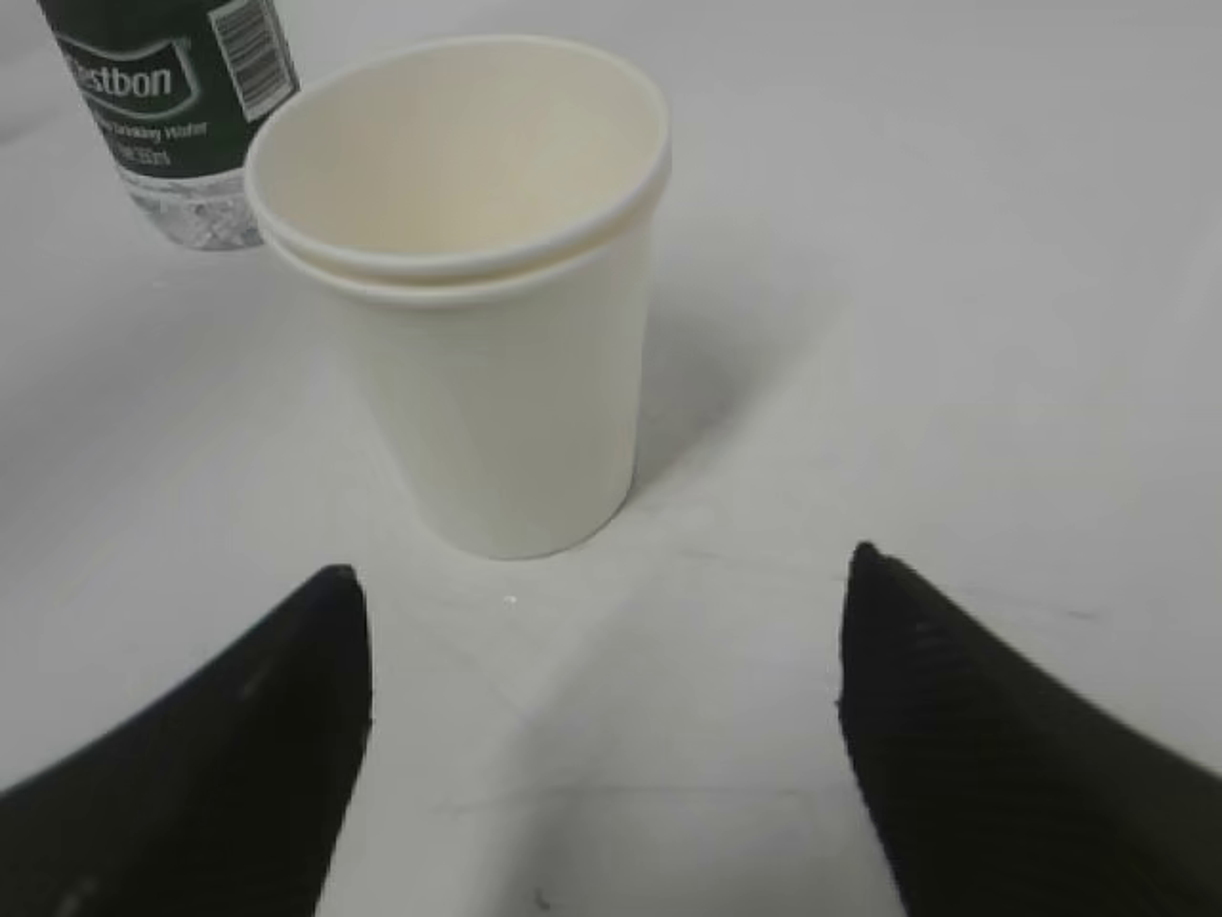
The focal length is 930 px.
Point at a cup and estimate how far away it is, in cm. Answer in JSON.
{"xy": [478, 316], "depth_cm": 14.7}
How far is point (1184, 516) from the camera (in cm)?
20.5
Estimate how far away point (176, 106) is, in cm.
25.4
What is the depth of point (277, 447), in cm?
23.5
